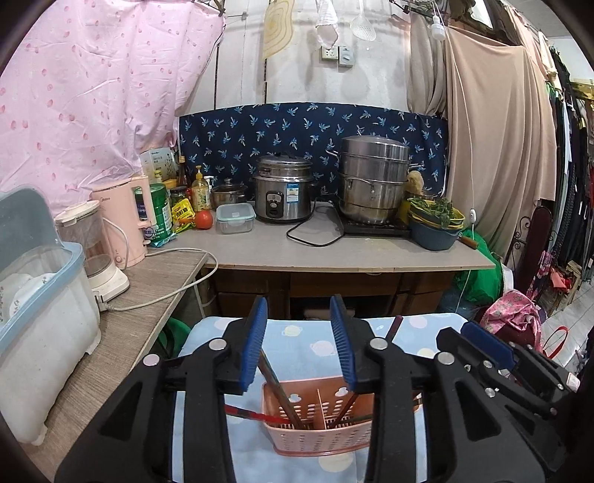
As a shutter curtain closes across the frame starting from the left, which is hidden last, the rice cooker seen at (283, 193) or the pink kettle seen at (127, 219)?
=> The rice cooker.
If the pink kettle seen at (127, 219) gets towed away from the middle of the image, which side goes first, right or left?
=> Left.
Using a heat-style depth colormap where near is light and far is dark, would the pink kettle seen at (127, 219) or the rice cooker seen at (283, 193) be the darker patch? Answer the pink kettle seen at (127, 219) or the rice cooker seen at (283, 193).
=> The rice cooker.
